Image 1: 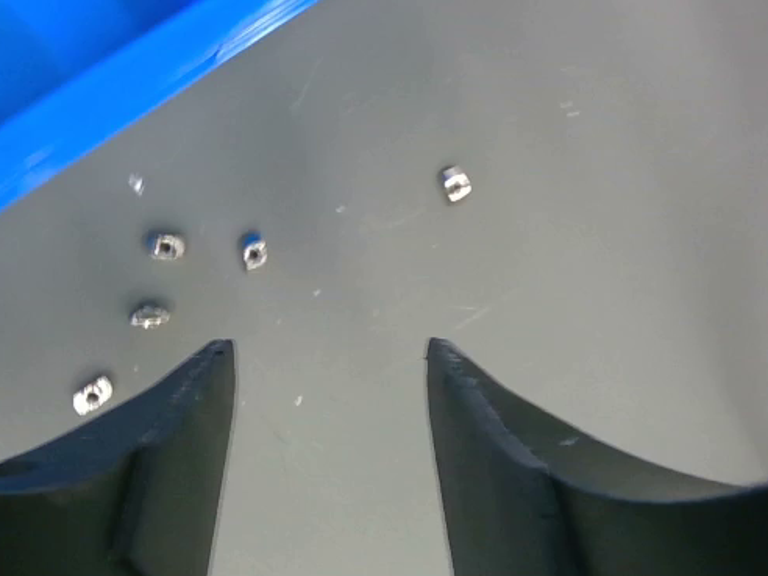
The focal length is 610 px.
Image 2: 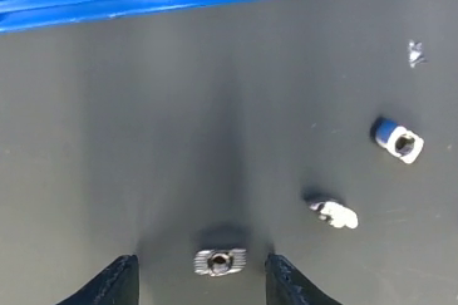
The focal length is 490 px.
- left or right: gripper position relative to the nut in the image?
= left
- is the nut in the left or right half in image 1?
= left
